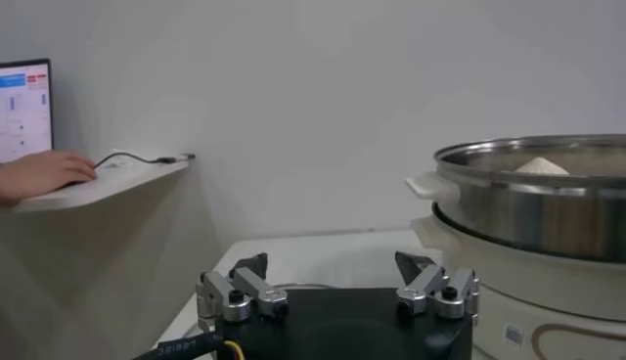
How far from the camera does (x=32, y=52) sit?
0.743 m

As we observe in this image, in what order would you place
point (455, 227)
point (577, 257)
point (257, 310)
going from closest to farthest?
point (257, 310) → point (577, 257) → point (455, 227)

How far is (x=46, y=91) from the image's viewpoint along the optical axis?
2.368ft

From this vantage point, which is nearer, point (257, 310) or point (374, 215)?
point (257, 310)

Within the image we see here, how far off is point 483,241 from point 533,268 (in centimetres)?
4.6

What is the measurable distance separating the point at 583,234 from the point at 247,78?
64.7cm

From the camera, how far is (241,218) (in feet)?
2.586

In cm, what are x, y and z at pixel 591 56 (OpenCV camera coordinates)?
(56.4, -26.0, 65.2)

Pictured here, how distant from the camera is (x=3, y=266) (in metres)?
0.864

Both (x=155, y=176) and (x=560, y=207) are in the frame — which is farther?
(x=155, y=176)

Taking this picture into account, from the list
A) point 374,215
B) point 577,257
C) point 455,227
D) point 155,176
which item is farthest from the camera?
point 374,215

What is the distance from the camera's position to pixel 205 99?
73.1 cm

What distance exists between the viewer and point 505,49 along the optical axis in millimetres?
664

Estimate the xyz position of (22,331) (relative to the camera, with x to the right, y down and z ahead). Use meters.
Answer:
(-0.833, 0.420, 0.907)

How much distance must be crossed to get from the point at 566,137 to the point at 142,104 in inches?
32.65

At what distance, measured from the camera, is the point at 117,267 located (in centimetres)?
84.0

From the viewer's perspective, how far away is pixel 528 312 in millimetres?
300

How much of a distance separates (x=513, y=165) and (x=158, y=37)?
747mm

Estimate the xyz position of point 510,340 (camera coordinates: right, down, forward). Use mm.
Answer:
(193, 157, 316)

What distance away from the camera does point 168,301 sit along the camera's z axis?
854mm

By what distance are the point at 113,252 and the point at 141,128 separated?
0.339m

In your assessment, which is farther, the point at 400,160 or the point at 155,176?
the point at 400,160

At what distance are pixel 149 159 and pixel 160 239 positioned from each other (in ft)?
0.666
